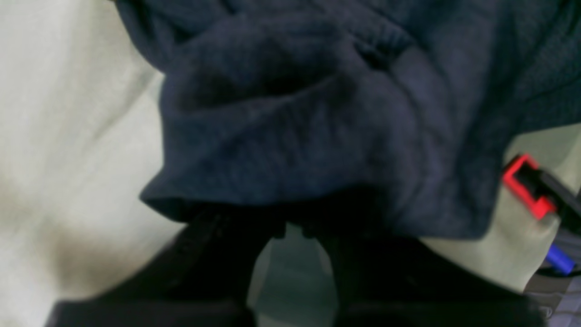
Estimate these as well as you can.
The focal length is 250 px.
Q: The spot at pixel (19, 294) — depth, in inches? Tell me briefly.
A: Maybe 4 inches.
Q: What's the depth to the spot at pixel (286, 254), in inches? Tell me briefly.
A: Roughly 4 inches from the viewpoint.
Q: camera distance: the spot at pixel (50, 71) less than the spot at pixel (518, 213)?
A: Yep.
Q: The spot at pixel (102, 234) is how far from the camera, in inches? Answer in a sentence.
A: Its depth is about 4 inches.
